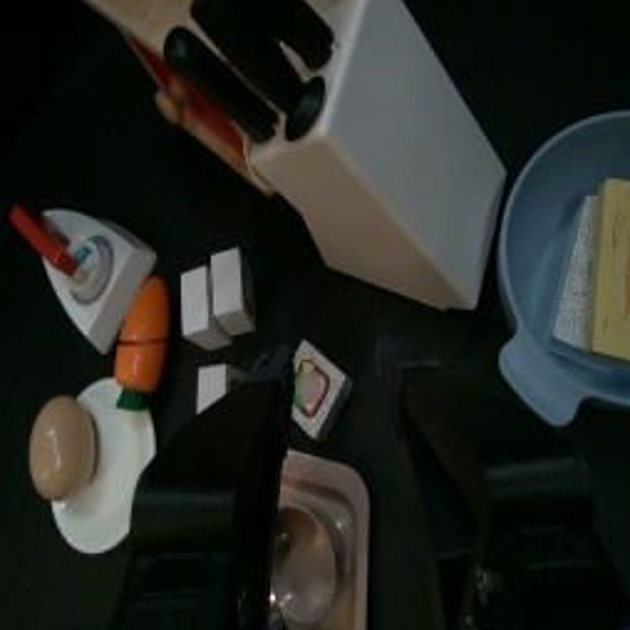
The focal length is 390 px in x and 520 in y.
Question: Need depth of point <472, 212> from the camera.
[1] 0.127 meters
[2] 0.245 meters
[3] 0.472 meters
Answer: 2

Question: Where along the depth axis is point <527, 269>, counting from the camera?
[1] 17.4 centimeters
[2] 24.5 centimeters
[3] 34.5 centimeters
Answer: 2

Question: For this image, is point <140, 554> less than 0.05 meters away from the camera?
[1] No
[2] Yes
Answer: 1

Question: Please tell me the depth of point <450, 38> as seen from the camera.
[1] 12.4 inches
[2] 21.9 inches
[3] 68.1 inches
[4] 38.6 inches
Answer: 1

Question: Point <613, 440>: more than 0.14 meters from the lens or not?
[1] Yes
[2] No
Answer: 1

